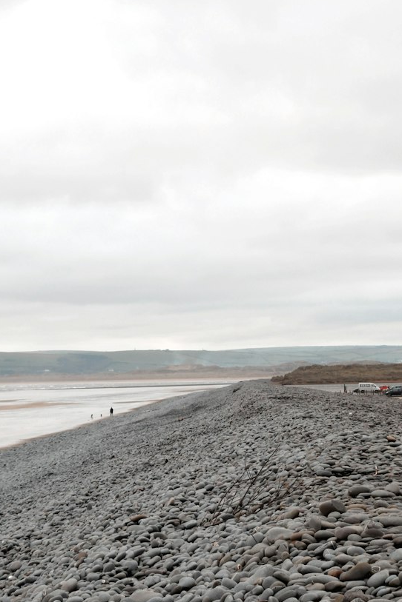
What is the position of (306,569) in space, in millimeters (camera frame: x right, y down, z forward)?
(964, 2476, 5976)

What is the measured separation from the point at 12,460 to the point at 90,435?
6317 mm

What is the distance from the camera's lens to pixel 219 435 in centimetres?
1881

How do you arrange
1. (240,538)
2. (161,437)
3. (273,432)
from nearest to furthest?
(240,538) → (273,432) → (161,437)

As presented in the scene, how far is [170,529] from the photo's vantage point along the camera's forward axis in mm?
9005

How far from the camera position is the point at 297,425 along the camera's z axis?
15416 mm

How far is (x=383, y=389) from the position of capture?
58.7 metres

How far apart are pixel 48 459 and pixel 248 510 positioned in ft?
61.4

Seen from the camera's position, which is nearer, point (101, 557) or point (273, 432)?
point (101, 557)

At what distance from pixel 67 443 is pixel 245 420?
14.6 meters

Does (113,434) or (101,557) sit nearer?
(101,557)

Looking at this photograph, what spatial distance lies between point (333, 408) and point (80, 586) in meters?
15.3

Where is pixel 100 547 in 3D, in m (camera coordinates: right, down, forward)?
(-1.38, 3.42, 9.06)

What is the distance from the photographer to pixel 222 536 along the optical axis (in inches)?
314

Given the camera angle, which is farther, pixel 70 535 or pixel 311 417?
pixel 311 417

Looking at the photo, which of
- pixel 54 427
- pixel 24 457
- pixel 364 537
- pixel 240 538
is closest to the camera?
pixel 364 537

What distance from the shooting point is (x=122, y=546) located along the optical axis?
866 cm

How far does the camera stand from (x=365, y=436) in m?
12.3

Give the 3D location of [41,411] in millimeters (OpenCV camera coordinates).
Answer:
(-15353, 10896, 64516)

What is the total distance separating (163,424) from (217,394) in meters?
16.3

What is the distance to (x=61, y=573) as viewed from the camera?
8.86 meters

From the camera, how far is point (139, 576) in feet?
24.5

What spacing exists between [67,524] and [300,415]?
297 inches
